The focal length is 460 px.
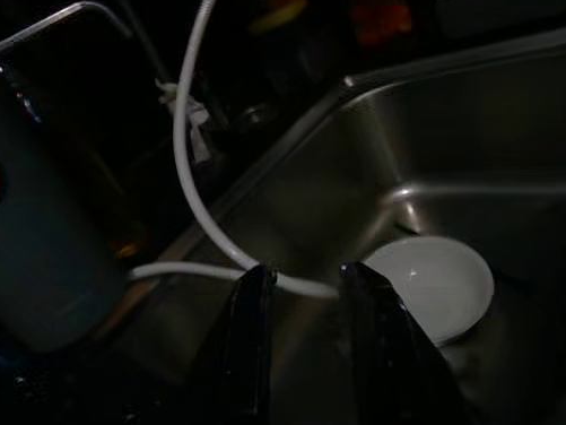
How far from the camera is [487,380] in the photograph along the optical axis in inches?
16.92

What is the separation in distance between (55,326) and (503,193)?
532 millimetres

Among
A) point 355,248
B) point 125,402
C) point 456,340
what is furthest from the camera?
point 355,248

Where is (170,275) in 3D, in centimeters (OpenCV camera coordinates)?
(-11.1, 6.1, 45.2)

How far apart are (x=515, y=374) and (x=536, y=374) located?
1.6cm

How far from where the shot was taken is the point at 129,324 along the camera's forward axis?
412 millimetres

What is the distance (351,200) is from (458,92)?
0.625ft

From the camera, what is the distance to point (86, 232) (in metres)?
0.392

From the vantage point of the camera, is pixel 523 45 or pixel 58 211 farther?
pixel 523 45

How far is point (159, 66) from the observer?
50.5cm

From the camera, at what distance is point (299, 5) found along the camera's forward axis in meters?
0.632

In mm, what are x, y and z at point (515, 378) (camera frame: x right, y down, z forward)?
(207, 147, 421)

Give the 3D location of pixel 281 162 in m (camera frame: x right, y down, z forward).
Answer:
(-0.002, -0.061, 0.561)

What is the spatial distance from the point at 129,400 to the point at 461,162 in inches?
20.04

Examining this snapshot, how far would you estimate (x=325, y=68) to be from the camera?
26.50 inches

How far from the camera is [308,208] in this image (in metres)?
0.584

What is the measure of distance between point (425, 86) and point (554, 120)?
0.501ft

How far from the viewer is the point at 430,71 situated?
593 mm

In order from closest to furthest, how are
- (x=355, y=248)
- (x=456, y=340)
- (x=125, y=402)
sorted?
(x=125, y=402) < (x=456, y=340) < (x=355, y=248)

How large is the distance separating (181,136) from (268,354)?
1.096 ft

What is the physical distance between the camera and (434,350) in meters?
0.079

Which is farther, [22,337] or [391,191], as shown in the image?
[391,191]

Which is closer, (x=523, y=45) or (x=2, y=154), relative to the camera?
(x=2, y=154)
